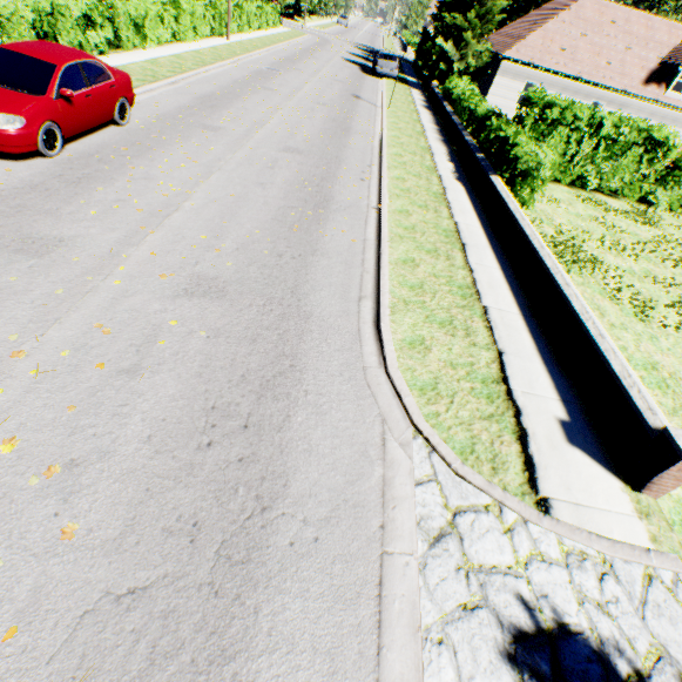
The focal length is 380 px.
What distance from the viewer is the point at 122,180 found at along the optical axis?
803 cm

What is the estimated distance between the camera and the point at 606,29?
2683 cm

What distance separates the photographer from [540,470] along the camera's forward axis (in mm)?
4922

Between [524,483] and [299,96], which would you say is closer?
[524,483]

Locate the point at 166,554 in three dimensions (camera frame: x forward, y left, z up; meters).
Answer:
(3.31, 1.55, -1.89)

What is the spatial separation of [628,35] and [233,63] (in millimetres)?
27932

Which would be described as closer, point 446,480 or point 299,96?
point 446,480

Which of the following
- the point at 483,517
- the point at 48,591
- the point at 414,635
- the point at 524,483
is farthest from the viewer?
the point at 524,483

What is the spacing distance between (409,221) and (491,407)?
5.92 meters

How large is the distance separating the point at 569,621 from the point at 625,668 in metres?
0.51

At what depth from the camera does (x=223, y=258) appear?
6.79m

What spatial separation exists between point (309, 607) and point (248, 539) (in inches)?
31.1

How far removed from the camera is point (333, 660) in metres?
3.10

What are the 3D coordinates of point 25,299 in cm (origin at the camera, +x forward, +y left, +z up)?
(499, 433, 57)

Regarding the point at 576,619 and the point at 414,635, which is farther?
the point at 576,619

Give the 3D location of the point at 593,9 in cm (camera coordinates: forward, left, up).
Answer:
(2694, -1793, 2361)

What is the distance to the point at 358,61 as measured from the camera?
114 feet

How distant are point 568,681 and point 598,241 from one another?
41.7 ft

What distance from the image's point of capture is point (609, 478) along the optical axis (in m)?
5.12

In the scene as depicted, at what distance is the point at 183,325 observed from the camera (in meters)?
5.35

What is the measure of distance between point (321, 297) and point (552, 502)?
4455 millimetres

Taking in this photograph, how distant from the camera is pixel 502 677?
3.29 metres

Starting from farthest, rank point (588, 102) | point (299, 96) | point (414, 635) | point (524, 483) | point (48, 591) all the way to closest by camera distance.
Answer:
point (588, 102)
point (299, 96)
point (524, 483)
point (414, 635)
point (48, 591)
